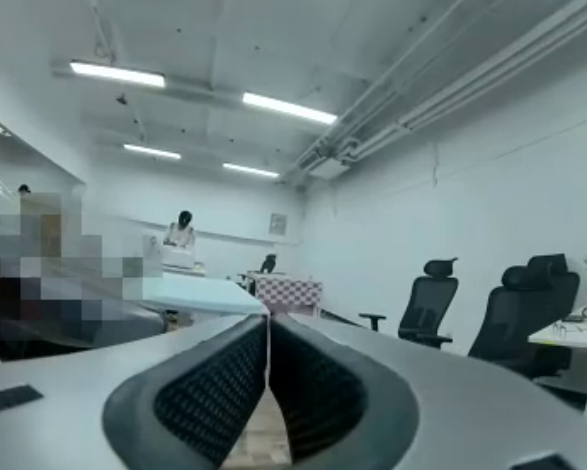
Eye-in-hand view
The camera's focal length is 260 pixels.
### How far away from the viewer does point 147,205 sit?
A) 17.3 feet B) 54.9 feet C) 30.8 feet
A

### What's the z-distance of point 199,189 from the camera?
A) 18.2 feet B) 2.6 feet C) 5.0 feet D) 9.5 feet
A

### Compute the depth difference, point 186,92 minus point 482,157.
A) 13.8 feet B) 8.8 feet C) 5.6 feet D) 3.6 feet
D

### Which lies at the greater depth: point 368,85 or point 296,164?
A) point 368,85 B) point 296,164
B

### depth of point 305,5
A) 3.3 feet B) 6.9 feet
B

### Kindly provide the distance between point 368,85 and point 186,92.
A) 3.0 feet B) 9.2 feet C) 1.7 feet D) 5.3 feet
B

